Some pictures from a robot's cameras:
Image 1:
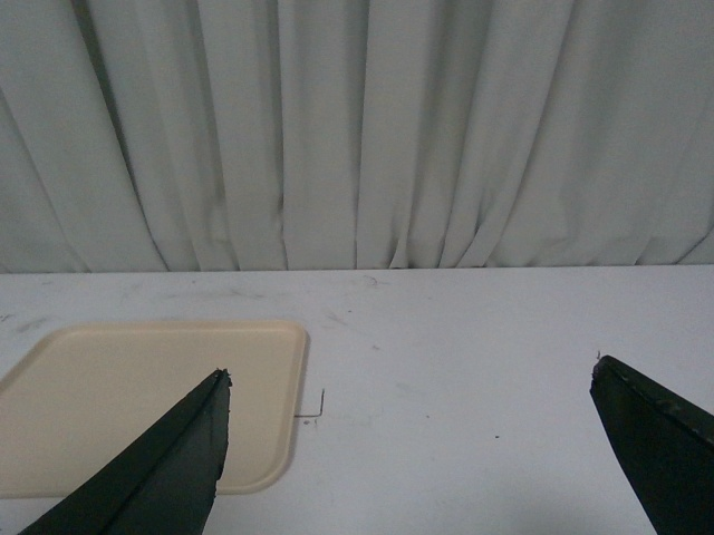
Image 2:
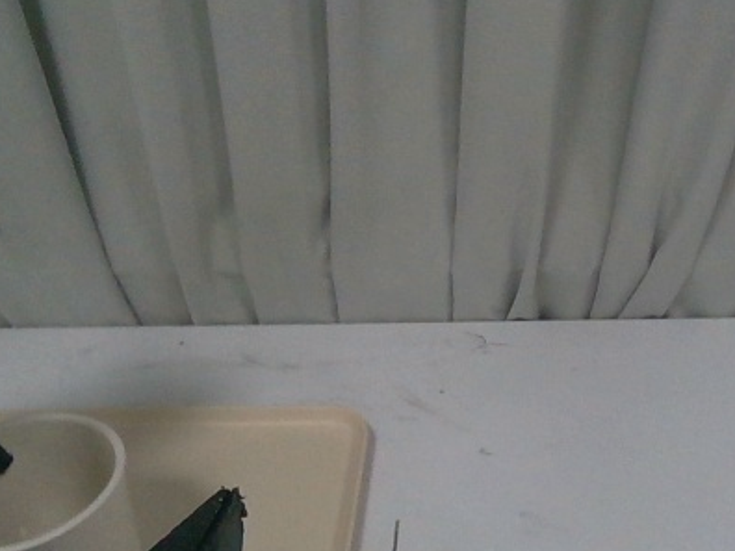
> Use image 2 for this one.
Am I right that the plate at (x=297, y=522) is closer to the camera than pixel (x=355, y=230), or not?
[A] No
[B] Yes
[B]
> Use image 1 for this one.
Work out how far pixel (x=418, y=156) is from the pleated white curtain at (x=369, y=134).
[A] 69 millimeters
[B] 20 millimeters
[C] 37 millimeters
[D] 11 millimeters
[A]
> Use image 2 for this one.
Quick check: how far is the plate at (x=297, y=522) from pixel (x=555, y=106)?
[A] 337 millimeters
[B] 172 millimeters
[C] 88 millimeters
[A]
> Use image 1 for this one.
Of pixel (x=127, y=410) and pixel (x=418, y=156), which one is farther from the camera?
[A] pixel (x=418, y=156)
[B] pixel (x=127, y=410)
[A]
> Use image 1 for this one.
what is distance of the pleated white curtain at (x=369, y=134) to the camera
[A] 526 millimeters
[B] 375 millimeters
[A]
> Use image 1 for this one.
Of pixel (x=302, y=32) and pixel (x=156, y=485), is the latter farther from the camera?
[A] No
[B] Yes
[A]
